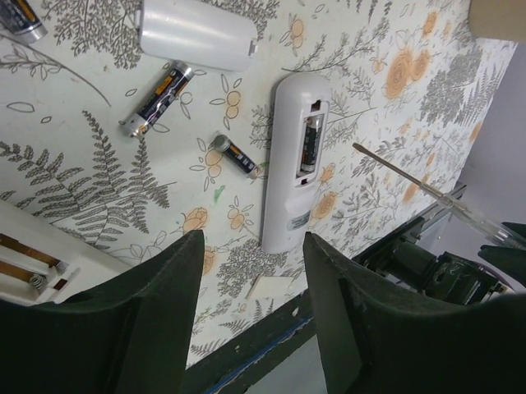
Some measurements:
To be level with the battery at (137, 125), the gripper must still advance 3.9 centimetres.
The camera sees the screwdriver at a depth of 20.1 centimetres.
